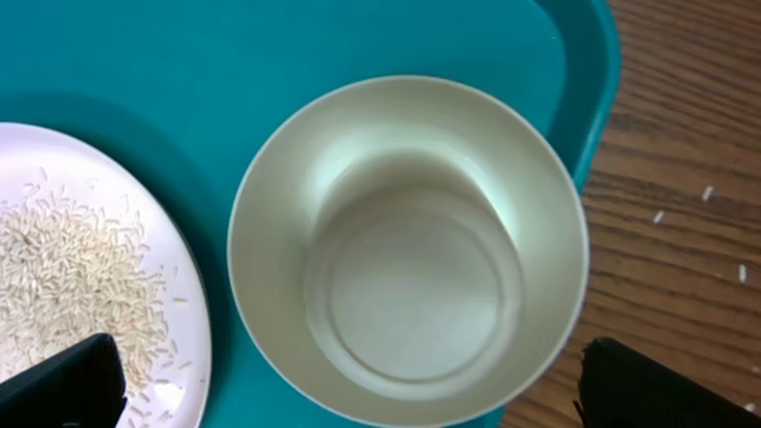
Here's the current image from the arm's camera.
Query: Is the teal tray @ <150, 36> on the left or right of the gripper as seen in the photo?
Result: left
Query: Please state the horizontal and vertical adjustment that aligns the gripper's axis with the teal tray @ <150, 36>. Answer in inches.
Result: 3.6 to the left / 1.7 up
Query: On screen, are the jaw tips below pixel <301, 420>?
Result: no
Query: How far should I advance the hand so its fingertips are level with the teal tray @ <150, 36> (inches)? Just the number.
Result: 6.1
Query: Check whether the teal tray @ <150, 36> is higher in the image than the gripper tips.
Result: yes
